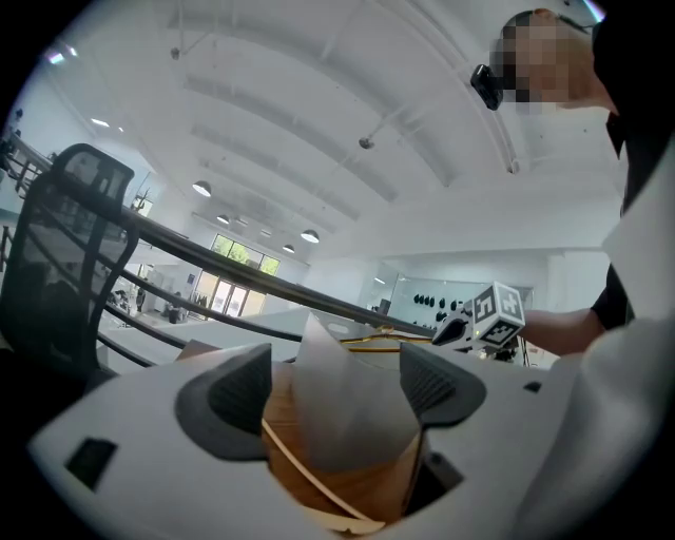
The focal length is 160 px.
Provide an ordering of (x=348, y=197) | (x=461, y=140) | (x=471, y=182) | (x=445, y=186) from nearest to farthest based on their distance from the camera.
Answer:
(x=461, y=140) < (x=471, y=182) < (x=445, y=186) < (x=348, y=197)

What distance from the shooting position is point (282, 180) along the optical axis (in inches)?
161.10

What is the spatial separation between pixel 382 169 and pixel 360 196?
3.795 ft

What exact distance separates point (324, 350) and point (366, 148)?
2282 millimetres

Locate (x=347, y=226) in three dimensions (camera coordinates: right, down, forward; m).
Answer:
(0.324, -1.449, 5.408)

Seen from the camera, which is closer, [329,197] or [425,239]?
[425,239]

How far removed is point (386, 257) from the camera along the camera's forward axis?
3414 mm

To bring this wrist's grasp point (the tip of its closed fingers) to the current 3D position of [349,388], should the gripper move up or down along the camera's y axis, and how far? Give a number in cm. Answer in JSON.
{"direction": "down", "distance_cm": 10.7}

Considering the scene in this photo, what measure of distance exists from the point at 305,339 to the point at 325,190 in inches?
179.80

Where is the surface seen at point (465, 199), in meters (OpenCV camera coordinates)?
(2.105, -1.125, 2.091)

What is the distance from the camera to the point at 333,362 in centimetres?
22.6

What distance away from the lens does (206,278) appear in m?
5.828

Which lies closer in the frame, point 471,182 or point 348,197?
point 471,182

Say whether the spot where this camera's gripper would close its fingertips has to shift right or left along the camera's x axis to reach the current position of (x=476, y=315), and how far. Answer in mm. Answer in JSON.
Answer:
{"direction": "right", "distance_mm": 221}

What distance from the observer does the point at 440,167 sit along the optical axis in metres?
2.228

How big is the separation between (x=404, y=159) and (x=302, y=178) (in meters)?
2.784

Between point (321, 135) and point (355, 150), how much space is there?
0.756m

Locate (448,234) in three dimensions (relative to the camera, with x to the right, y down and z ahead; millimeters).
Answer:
(1743, -523, 2185)

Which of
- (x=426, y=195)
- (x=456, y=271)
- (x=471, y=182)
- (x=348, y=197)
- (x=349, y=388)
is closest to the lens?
(x=349, y=388)

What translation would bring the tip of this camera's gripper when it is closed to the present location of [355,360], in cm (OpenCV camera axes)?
(1.5, 6.7, 7.8)

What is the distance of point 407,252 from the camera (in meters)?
2.811

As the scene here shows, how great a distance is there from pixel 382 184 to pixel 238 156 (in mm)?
3865

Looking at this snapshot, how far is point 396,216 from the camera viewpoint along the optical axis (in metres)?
3.498

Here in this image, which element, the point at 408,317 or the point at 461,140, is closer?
the point at 461,140

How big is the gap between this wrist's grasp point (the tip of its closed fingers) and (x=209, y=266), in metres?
0.642

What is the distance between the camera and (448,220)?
2.264 metres

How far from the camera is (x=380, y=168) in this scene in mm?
2926
